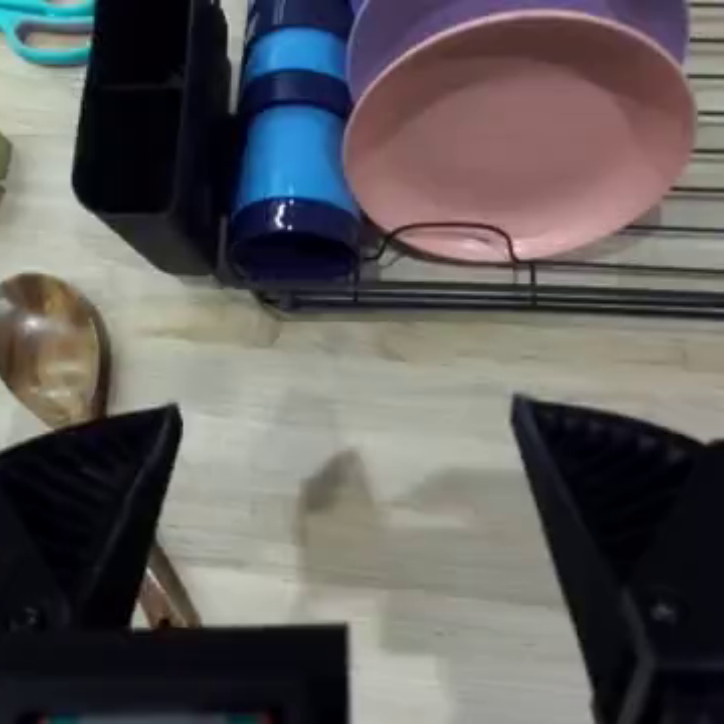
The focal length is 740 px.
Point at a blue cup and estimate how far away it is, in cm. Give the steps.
Position in the image: (294, 222)
Endpoints: (293, 71), (293, 278)
Apparent size = 278 − 71 = 207 px
Actual size ≈ 11.7 cm
Distance from the camera = focal length × actual size / apparent size = 740 × 11.7 / 207 = 41.8 cm
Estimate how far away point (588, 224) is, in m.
0.435
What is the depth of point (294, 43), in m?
0.421
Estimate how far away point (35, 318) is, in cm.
47.1
